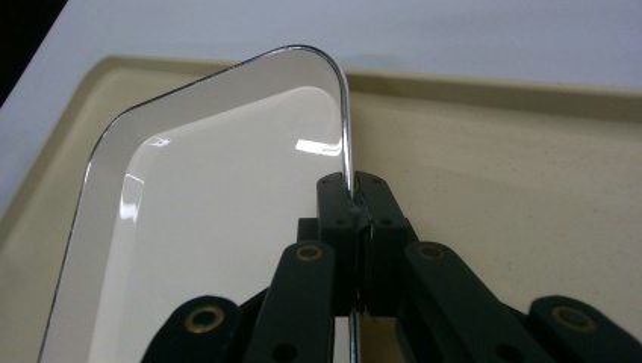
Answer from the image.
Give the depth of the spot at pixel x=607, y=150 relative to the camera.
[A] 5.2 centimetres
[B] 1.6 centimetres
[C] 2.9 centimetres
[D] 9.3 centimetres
D
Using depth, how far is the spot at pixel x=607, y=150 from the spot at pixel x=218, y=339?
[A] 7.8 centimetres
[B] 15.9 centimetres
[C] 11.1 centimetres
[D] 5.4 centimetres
C
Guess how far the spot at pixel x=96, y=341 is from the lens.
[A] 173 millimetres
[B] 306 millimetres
A
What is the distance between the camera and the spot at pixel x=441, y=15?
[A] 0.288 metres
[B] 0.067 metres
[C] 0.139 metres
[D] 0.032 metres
C
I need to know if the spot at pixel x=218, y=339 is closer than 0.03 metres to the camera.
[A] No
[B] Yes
A
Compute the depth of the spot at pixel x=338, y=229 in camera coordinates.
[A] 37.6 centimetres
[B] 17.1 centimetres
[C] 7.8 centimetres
C
